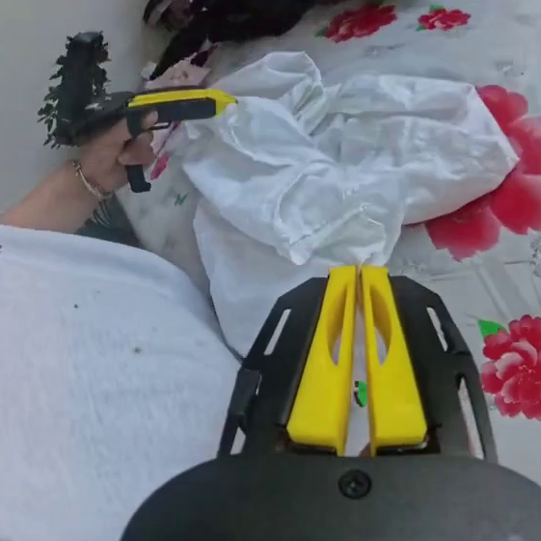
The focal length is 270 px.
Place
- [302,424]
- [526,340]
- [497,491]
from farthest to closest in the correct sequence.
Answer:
1. [526,340]
2. [302,424]
3. [497,491]

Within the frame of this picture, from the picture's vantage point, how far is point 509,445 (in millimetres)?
150

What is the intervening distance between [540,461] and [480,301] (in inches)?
7.07

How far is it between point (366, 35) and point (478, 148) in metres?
0.39

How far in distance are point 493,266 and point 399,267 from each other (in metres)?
0.10

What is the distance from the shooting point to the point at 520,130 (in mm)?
195

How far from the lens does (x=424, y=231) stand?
0.26m

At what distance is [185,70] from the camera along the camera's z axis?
2.749 feet

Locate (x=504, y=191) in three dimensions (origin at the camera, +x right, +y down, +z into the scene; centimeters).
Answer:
(24.0, -8.8, 20.3)

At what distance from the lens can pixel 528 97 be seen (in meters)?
0.19

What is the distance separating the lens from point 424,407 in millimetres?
55

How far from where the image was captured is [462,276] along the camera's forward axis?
0.22 metres

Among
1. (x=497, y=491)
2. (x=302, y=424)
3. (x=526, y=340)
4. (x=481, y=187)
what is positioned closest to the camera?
(x=497, y=491)

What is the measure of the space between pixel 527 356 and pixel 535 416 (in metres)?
0.06

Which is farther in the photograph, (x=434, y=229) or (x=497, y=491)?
(x=434, y=229)

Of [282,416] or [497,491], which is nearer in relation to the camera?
[497,491]

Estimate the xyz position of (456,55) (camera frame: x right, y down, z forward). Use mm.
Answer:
(257, -340, 265)

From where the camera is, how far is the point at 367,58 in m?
0.38

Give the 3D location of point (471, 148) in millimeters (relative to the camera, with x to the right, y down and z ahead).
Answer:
(202, -134, 212)

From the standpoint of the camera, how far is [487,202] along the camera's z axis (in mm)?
214

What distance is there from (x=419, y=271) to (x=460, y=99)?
0.741 ft

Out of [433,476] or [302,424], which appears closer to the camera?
[433,476]

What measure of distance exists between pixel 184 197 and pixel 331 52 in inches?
17.71
